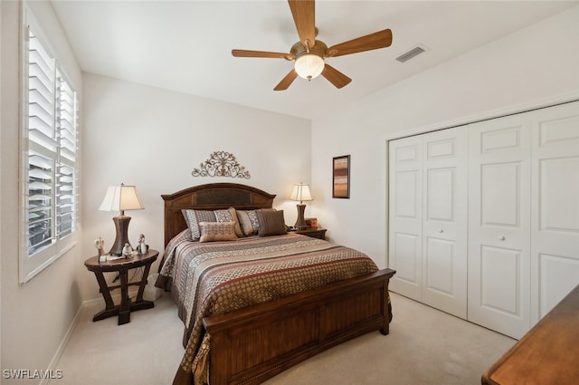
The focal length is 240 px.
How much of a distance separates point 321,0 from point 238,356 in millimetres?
2576

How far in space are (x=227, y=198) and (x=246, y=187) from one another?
36 centimetres

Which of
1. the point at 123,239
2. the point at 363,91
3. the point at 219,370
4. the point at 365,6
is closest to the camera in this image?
the point at 219,370

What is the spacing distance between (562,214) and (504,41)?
1628 millimetres

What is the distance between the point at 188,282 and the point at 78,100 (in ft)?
7.52

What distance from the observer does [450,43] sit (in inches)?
91.4

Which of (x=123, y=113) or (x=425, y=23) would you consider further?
(x=123, y=113)

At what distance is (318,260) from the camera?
82.1 inches

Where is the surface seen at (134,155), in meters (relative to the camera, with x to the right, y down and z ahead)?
(-2.00, -0.48, 3.09)

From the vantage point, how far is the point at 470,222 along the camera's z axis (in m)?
2.51

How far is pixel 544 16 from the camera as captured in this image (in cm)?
200

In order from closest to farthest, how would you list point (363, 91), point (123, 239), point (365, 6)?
1. point (365, 6)
2. point (123, 239)
3. point (363, 91)

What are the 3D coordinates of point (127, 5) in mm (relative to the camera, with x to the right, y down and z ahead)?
(-1252, -1437, 1853)

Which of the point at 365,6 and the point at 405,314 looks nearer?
the point at 365,6

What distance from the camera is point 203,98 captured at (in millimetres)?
3580

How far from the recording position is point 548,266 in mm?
2025

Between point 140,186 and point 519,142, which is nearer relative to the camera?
point 519,142

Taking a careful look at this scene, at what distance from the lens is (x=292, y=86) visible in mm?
3225

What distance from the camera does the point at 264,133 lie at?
4.15m

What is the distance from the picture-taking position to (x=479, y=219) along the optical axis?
2455 mm

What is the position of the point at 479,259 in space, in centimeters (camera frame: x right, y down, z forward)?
(194, 68, 244)

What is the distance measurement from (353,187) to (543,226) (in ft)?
6.93

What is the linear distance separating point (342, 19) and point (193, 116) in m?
2.41
